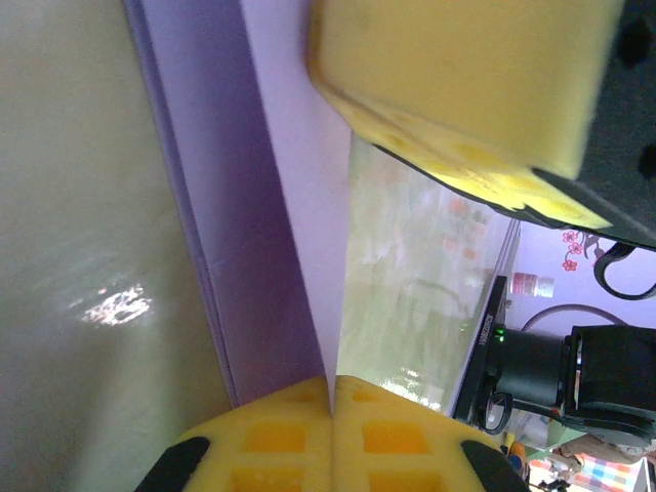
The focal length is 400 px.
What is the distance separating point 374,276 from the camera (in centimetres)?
13.8

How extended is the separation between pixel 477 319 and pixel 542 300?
0.245 meters

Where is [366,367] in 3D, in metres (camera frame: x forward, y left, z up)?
(0.141, -0.013, -0.043)

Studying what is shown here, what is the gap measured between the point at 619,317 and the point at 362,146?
2.177 ft

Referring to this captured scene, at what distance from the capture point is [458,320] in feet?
0.912

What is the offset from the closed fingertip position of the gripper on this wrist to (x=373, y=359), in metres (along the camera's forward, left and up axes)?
(0.051, -0.015, -0.011)

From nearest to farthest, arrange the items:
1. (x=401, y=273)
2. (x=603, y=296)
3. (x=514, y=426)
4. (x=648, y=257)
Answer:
(x=401, y=273), (x=648, y=257), (x=603, y=296), (x=514, y=426)

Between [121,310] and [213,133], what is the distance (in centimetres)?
3.0

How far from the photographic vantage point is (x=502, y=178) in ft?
0.228

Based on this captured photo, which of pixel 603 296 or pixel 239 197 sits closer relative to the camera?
pixel 239 197

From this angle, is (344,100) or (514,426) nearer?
(344,100)

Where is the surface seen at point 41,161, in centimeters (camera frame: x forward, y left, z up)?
(4.7, 3.3, 1.0)

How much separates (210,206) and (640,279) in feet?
2.266

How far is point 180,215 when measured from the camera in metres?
0.065

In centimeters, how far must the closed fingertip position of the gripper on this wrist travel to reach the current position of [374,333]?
5.1

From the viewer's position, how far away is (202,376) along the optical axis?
7.3 cm

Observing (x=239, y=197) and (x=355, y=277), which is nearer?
(x=239, y=197)

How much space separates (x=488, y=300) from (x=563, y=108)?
38.4 cm

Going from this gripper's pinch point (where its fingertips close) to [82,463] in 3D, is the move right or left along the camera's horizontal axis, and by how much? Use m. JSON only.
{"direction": "left", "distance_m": 0.035}

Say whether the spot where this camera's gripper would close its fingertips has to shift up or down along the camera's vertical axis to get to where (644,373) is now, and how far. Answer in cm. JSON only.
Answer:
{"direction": "down", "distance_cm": 6.5}

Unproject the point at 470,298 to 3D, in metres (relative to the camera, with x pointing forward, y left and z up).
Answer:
(0.315, -0.112, -0.042)

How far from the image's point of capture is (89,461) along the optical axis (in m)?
0.056

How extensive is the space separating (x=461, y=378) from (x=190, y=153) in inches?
12.16

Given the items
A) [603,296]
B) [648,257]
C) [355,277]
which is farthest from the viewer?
[603,296]

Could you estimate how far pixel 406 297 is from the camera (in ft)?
0.563

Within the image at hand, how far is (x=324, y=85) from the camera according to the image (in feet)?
0.215

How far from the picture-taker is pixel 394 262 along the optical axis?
0.153 metres
